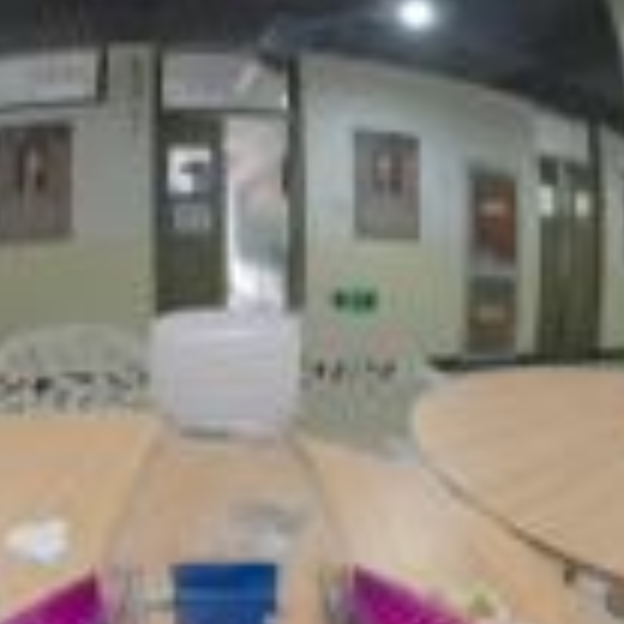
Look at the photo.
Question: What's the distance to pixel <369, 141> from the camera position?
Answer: Around 412.1 cm.

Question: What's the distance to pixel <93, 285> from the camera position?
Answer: Around 355.8 cm.

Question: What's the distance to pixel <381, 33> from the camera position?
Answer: Around 334.8 cm.

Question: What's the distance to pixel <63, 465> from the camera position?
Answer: Around 51.8 cm.

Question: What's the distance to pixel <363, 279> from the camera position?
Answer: Around 426.4 cm.

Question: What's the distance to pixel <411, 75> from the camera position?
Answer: Around 415.8 cm.

